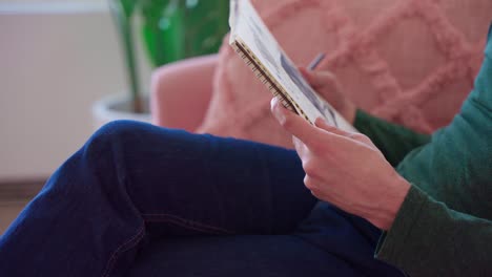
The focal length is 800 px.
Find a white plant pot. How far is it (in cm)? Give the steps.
Pixel: (117, 110)
Edge pixels: (93, 111), (148, 109)
Span in the image = √((148 − 93)² + (111 − 109)²) = 55 px
Actual span ≈ 17.0 cm
Depth = focal length × actual span / span in the image = 800 × 17.0 / 55 = 247.3 cm
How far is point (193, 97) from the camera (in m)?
1.843
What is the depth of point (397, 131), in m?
1.545
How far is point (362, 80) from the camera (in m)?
1.632
